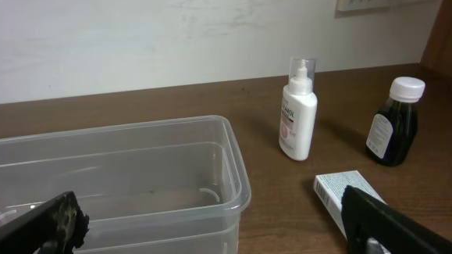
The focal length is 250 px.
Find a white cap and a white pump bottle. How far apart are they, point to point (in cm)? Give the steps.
White cap: at (407, 90), depth ≈ 28.8 cm
White pump bottle: at (298, 115), depth ≈ 32.0 cm
Offset in the image plane ≈ 11.7 cm
Depth offset = 32.0 − 28.8 = 3.2 cm
Straight-line distance = √(offset in the image plane² + depth offset²) = √(11.7² + 3.2²) = 12.1 cm
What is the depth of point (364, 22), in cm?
56.8
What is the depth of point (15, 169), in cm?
29.5
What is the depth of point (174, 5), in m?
0.540
